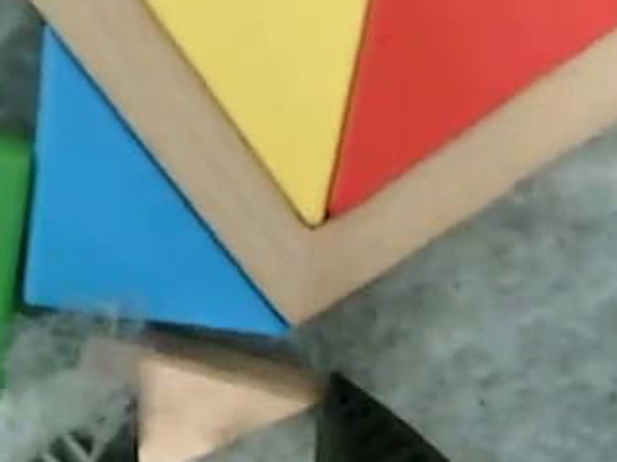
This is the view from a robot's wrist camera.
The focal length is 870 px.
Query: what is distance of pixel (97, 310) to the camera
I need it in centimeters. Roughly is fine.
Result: 10
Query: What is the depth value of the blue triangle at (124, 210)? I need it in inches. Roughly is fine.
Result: 4
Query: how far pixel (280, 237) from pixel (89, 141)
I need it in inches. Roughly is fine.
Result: 1
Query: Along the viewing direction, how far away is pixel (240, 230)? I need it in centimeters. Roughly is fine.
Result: 10
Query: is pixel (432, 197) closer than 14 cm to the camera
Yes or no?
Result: yes
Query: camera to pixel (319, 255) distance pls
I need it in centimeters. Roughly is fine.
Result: 10
